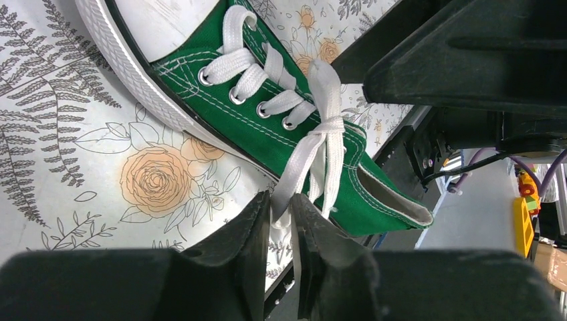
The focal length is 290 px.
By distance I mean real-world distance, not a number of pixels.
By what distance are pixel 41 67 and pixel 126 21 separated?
0.049 m

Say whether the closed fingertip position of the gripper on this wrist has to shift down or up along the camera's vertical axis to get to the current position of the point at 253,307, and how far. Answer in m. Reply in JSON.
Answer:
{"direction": "down", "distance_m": 0.026}

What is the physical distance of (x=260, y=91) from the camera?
0.156 m

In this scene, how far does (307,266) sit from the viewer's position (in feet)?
0.244

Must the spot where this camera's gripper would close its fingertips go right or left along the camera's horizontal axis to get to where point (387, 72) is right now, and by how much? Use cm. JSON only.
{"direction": "right", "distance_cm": 4.1}

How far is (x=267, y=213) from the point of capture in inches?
5.33

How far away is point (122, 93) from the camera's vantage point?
0.509 feet

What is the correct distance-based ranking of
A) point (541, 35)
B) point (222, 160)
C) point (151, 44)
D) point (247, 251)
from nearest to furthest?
point (247, 251) → point (541, 35) → point (151, 44) → point (222, 160)

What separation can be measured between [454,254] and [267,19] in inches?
8.88

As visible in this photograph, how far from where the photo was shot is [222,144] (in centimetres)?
17.0

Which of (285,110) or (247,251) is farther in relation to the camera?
(285,110)

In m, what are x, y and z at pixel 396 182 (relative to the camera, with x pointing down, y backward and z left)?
(0.022, -0.330, -0.128)

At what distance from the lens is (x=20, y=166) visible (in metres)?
0.128

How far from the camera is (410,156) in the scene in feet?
1.147

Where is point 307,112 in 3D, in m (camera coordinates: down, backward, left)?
(-0.028, -0.160, -0.012)

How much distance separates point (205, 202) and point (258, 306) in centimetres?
9.1

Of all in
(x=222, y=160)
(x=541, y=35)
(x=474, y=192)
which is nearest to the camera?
(x=541, y=35)

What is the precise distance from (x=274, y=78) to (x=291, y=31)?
9.9 centimetres

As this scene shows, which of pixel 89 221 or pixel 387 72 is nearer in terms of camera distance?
pixel 387 72

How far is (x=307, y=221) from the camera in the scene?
10.1cm

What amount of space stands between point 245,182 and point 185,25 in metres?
0.107

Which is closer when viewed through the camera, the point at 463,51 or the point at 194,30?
the point at 463,51

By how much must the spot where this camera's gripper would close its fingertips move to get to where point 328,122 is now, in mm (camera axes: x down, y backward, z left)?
(-40, -4, -25)

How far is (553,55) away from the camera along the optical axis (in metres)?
0.106

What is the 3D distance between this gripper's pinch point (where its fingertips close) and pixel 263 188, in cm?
6.6

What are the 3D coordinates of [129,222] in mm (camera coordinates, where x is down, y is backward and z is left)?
(32, -156, 85)

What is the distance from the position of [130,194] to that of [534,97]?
191 millimetres
